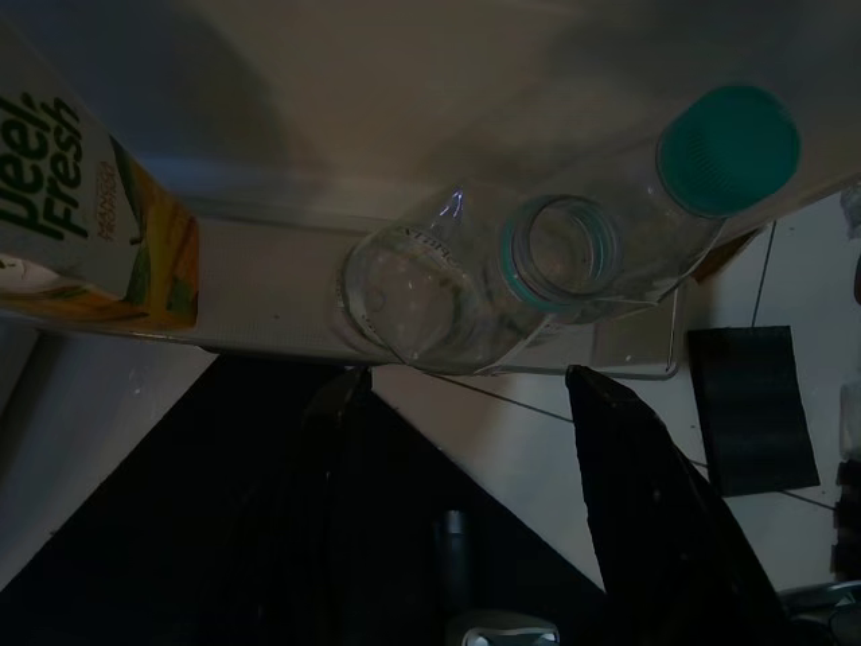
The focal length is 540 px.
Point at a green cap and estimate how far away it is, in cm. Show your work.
Pixel: (728, 154)
Opposite edges: (698, 100), (756, 200)
Apparent size = √((756 − 698)² + (200 − 100)²) = 116 px
Actual size ≈ 3.0 cm
Depth = focal length × actual size ÷ apparent size = 540 × 3.0 ÷ 116 = 14.0 cm
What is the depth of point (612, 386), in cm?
9.4
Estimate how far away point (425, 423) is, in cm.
64.6
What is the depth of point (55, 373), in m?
0.595
